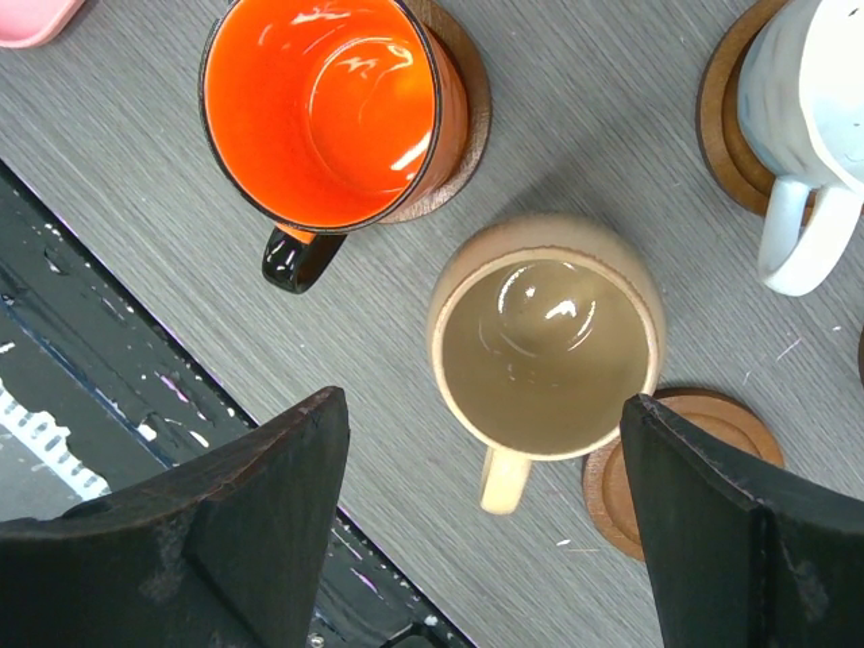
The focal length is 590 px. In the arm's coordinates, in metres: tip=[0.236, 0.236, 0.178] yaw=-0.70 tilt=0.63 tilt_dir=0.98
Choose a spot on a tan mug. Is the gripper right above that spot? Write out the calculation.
Tan mug: at (547, 316)
Going straight down, the gripper lands at: (512, 291)
Error right in the picture ≈ 0.018 m
Error up in the picture ≈ -0.012 m
Picture right, in the arm's axes = (cos(yaw), sin(yaw)) = (cos(-0.70), sin(-0.70)) = (0.765, -0.644)
Picture up, in the arm's axes = (-sin(yaw), cos(yaw)) = (0.644, 0.765)
Move = error right * picture right + error up * picture up = 0.018 * (0.765, -0.644) + (-0.012) * (0.644, 0.765) = (0.006, -0.021) m
Target = tip + move = (0.236, 0.236) + (0.006, -0.021) = (0.242, 0.215) m
Distance to move = sqrt(0.006^2 + (-0.021)^2) = 0.022 m
Lined up (within 0.02 m)? 0.022 >= 0.02, so no
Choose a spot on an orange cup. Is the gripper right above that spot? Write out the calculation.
Orange cup: at (332, 95)
Going straight down, the gripper lands at: (512, 291)
Error right in the picture ≈ -0.085 m
Error up in the picture ≈ 0.095 m
Picture right, in the arm's axes = (cos(yaw), sin(yaw)) = (cos(-0.70), sin(-0.70)) = (0.765, -0.644)
Picture up, in the arm's axes = (-sin(yaw), cos(yaw)) = (0.644, 0.765)
Move = error right * picture right + error up * picture up = -0.085 * (0.765, -0.644) + 0.095 * (0.644, 0.765) = (-0.004, 0.127) m
Target = tip + move = (0.236, 0.236) + (-0.004, 0.127) = (0.232, 0.363) m
Distance to move = sqrt((-0.004)^2 + 0.127^2) = 0.127 m
Lined up (within 0.02 m)? 0.127 >= 0.02, so no
